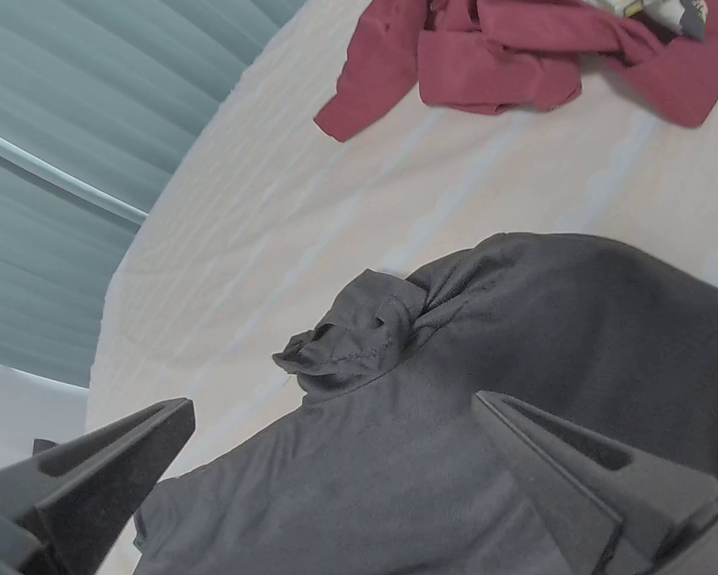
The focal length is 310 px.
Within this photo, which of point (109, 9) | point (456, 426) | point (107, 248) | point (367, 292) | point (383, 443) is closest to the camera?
point (456, 426)

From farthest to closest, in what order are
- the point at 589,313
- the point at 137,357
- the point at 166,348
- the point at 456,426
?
the point at 137,357 > the point at 166,348 > the point at 456,426 > the point at 589,313

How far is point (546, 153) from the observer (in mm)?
170

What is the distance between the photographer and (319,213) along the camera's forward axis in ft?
0.97

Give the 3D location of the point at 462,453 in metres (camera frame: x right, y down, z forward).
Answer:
(0.054, 0.085, 0.148)

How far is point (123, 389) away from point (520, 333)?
2.324 feet

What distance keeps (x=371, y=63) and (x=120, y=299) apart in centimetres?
100.2

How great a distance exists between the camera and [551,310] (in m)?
0.14

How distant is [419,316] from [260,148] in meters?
0.42

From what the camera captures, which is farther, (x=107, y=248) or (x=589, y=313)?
(x=107, y=248)

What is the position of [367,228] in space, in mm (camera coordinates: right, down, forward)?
(7, -48, 249)

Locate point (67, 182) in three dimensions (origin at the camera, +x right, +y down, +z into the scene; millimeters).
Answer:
(-1277, -428, 942)

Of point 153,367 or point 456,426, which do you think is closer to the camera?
point 456,426

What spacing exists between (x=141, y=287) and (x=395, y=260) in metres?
0.73

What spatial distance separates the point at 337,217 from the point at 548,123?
0.19m

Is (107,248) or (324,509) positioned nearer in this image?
(324,509)

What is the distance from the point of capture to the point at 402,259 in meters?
0.22

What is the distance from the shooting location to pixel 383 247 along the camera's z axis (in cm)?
23.2

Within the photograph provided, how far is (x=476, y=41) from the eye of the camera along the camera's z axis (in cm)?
16.8

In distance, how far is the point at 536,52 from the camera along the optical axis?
0.15m

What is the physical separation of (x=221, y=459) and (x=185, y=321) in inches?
9.16

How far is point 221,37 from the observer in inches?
35.74

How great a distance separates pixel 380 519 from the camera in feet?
0.53
